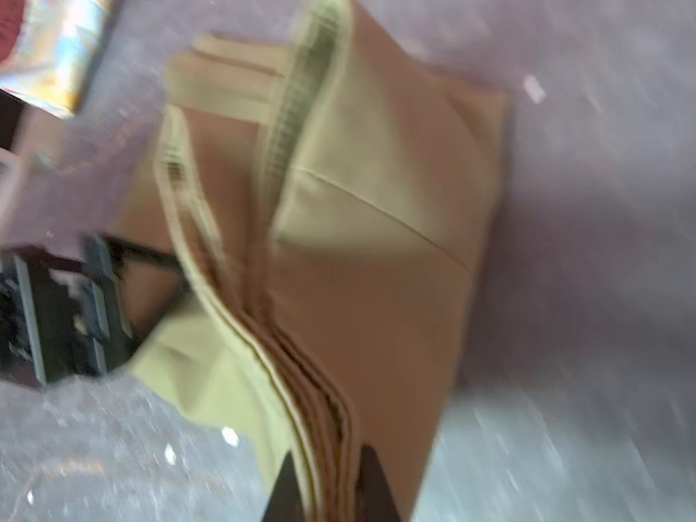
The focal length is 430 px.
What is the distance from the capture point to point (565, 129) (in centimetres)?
21.2

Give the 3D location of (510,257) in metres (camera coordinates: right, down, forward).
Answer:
(0.076, -0.003, 0.210)

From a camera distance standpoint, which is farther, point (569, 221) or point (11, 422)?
point (11, 422)

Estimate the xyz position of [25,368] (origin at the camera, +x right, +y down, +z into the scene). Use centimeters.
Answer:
(-16.3, 5.0, 21.2)

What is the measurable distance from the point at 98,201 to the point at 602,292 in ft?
1.280

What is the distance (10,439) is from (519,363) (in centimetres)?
39.4

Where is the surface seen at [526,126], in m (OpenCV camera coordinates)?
(0.090, -0.064, 0.222)

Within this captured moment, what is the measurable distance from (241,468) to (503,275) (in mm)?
172

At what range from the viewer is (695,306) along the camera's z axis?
0.577 feet

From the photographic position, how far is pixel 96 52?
44.8cm

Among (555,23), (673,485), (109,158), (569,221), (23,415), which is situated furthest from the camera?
(109,158)

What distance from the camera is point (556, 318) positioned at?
0.641ft

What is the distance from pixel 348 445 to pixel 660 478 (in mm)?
144

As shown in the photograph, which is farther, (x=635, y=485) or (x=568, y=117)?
(x=568, y=117)

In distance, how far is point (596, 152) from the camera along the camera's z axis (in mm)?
204

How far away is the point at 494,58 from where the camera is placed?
0.781ft

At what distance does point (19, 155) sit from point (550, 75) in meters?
0.282

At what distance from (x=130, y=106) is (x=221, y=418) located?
0.297 meters

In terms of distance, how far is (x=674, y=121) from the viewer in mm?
193

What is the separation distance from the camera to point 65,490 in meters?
0.305

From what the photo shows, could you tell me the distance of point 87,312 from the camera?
0.209 m

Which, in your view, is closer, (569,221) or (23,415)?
(569,221)

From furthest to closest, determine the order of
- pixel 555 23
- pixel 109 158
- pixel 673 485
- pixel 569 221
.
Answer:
pixel 109 158 > pixel 555 23 > pixel 569 221 > pixel 673 485
